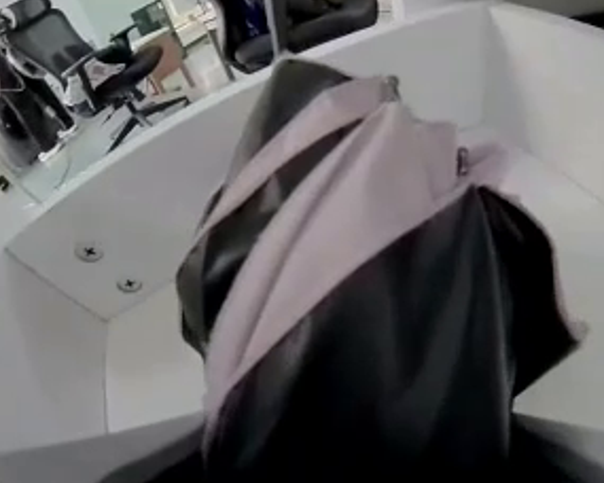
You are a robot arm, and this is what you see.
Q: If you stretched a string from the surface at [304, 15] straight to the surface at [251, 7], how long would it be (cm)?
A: ~17.4 cm.
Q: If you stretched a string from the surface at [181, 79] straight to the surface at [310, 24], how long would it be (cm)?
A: ~171.0 cm.
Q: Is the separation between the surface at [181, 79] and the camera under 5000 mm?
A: Yep.
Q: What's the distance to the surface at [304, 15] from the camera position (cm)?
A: ~96.0 cm.
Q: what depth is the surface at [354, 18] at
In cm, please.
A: ~95.8 cm.
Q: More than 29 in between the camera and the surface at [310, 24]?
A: Yep.
